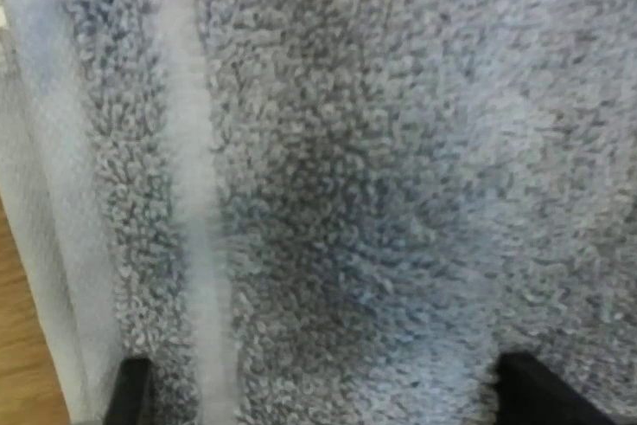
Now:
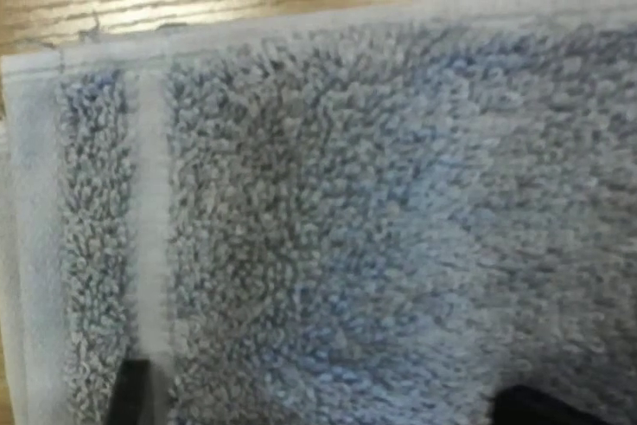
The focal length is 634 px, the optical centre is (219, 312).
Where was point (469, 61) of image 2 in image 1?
out of view
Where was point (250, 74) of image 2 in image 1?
out of view
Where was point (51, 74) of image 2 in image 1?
out of view
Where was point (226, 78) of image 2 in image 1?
out of view
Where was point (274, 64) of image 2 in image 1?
out of view
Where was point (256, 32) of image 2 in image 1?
out of view
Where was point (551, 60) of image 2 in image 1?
out of view
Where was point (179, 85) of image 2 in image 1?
out of view
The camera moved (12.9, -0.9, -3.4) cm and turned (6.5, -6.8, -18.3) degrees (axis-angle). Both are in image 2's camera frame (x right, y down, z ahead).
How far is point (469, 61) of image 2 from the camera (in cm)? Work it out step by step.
Match in image 1: out of view, so can't triangulate
Depth by eye ≈ 14.1 cm
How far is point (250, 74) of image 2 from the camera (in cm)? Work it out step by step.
Match in image 1: out of view, so can't triangulate
Depth by eye ≈ 14.8 cm
